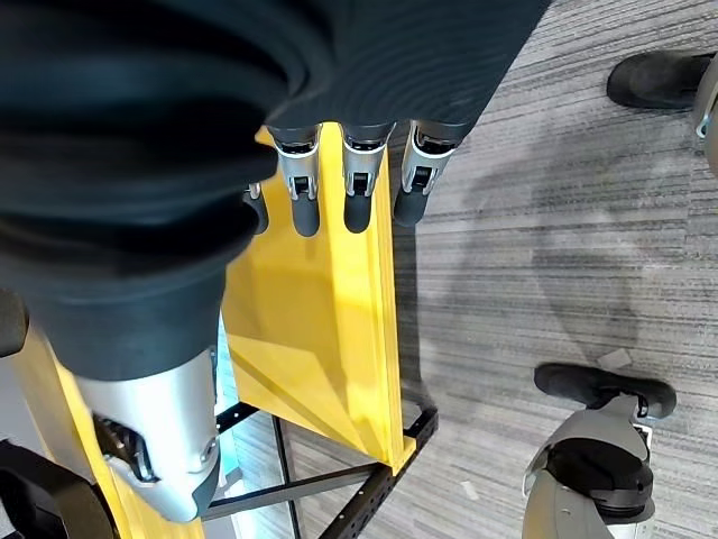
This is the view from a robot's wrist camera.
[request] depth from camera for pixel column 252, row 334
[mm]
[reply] 763 mm
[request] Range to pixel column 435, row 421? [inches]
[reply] 29.5 in
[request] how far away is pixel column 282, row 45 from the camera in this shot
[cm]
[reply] 5.3 cm
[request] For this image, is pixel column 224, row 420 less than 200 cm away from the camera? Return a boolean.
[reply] true
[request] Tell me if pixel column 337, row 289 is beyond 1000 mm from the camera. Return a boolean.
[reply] false
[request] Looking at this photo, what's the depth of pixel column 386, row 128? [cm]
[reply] 11.8 cm
